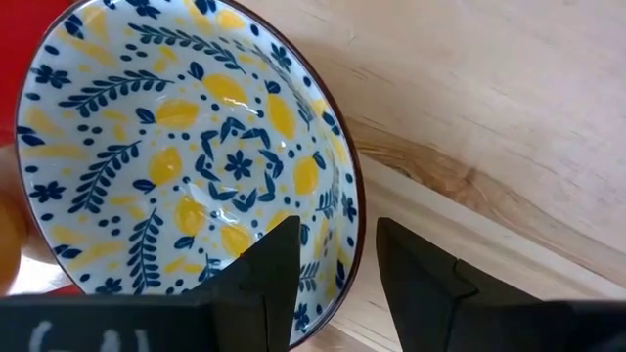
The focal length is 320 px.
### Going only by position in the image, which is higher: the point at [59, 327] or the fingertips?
the fingertips

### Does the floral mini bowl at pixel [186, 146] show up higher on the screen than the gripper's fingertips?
yes

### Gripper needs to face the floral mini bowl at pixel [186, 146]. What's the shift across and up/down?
left 6.8 centimeters, then up 2.1 centimeters

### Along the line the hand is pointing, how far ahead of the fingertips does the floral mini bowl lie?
4.1 centimeters

